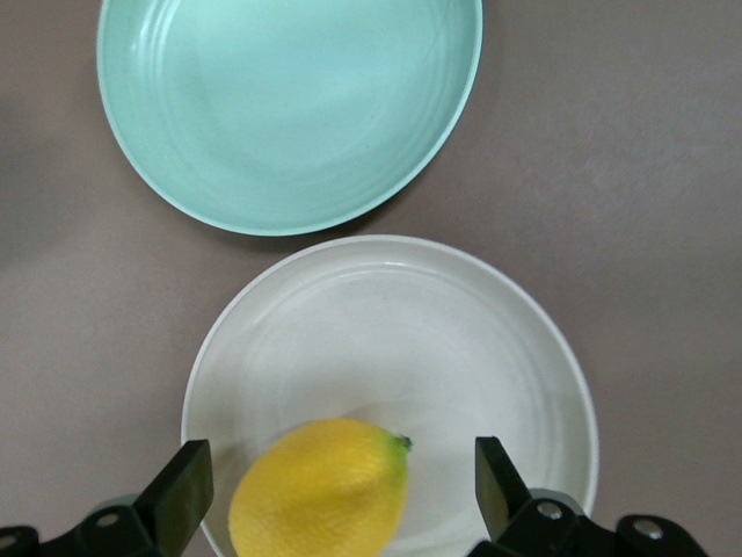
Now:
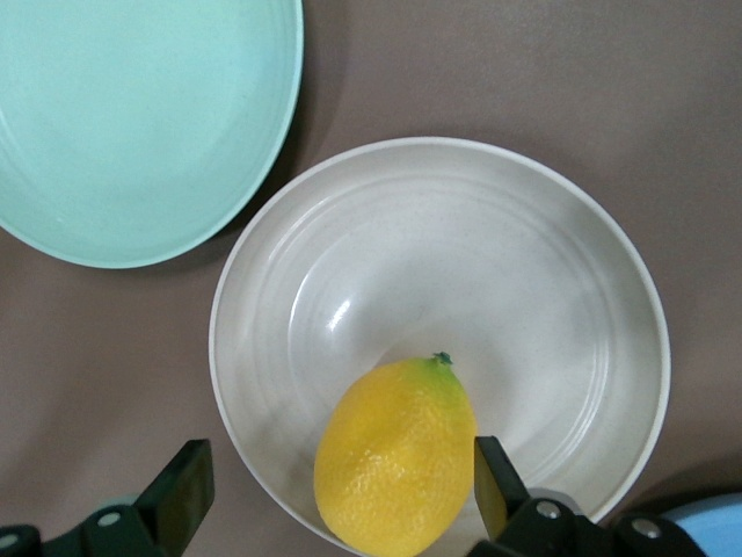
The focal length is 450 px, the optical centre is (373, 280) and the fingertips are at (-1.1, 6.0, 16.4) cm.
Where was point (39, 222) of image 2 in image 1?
[140, 134]
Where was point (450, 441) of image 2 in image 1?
[381, 515]
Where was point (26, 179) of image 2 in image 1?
[150, 94]
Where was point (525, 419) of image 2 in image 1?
[450, 524]
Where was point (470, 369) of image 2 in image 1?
[418, 460]
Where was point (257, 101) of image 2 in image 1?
[375, 156]
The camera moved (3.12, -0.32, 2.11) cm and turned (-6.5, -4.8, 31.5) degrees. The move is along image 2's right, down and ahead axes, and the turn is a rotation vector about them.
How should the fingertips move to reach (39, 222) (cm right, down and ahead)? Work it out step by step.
Same point in image 1: (140, 134)
Lens distortion: small
Without the rotation = (140, 134) rotated by (6.5, 4.8, -31.5) degrees = (125, 219)
Shift in x = 125 - 39 = 86 px
Pixels from centre = 125 - 373 = -248 px
Depth = (focal length · move right - pixels from centre · move ahead) / shift = (450 · 3.12 - (-248) · 2.11) / 86 = (1404 - (-523.28)) / 86 = 1927.28 / 86 = 22.4 cm
Right of the camera ≈ -16.9 cm
Down from the camera ≈ -2.9 cm
Offset = (right, down, depth) - fingertips = (-16.9, -2.9, 22.4) - (-1.1, 6.0, 16.4) = (-15.8, -8.9, 6.0) cm
Is that point where the fingertips would close? no
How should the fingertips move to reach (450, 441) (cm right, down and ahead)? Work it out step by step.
Same point in image 1: (381, 515)
Lens distortion: small
Without the rotation = (381, 515) rotated by (6.5, 4.8, -31.5) degrees = (520, 412)
Shift in x = 520 - 450 = 70 px
Pixels from centre = 520 - 373 = 147 px
Depth = (focal length · move right - pixels from centre · move ahead) / shift = (450 · 3.12 - 147 · 2.11) / 70 = (1404 - 310.17) / 70 = 1093.83 / 70 = 15.6 cm
Right of the camera = (x - centre x) · depth / focal length = (450 - 373) · 15.6 / 450 = 2.7 cm
Down from the camera = (y - centre y) · depth / focal length = (441 - 280) · 15.6 / 450 = 5.6 cm
Offset = (right, down, depth) - fingertips = (2.7, 5.6, 15.6) - (-1.1, 6.0, 16.4) = (3.8, -0.4, -0.8) cm
Is that point where the fingertips would close? maybe
